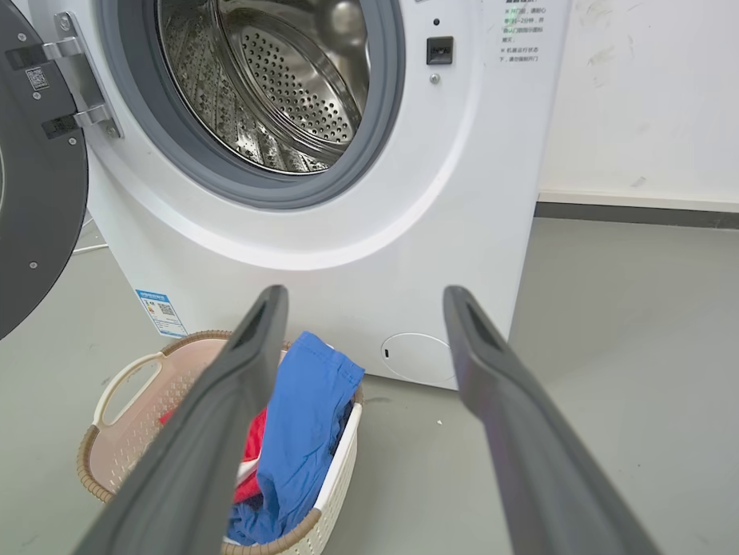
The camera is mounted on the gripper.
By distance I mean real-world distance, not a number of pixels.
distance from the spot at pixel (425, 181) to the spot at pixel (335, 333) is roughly 272 millimeters
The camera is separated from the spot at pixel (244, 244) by 542 millimeters.
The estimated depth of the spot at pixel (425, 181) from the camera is 415 millimeters.
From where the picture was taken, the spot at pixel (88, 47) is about 428 millimeters away.
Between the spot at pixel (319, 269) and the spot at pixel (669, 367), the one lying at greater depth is the spot at pixel (669, 367).
